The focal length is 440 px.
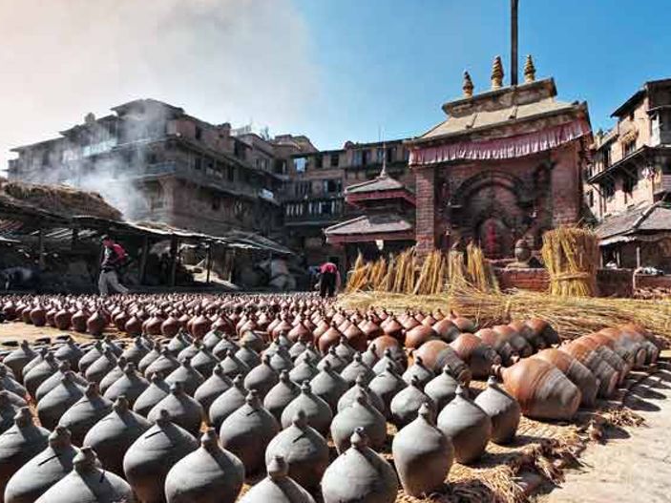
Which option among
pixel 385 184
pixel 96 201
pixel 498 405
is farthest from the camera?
pixel 96 201

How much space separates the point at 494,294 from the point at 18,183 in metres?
26.4

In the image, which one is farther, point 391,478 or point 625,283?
point 625,283

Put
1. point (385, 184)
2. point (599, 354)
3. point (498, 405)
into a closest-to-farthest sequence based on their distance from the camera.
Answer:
1. point (498, 405)
2. point (599, 354)
3. point (385, 184)

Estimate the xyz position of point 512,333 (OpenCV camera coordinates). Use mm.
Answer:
(1856, 865, 4658)

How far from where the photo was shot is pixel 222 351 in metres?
4.12

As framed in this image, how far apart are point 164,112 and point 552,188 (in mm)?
28760

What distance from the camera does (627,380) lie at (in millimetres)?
4368

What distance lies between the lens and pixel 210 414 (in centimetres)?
258

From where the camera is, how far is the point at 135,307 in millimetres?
7324

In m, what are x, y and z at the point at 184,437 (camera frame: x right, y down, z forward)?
(-0.70, 0.87, 2.03)

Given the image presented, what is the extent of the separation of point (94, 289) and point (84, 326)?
11.7 meters

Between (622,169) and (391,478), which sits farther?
(622,169)

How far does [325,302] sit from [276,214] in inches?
1353

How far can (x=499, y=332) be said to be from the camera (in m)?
4.64

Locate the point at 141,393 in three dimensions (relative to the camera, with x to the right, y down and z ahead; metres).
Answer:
(-1.27, 0.93, 2.86)

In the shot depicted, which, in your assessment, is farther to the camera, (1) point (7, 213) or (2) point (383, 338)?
(1) point (7, 213)

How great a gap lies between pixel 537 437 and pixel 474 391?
1141 mm

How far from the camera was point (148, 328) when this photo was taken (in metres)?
6.26

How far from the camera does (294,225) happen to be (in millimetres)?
41460

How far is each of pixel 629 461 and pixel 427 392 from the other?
116cm

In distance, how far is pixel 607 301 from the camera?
662 centimetres

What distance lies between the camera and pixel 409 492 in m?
2.02
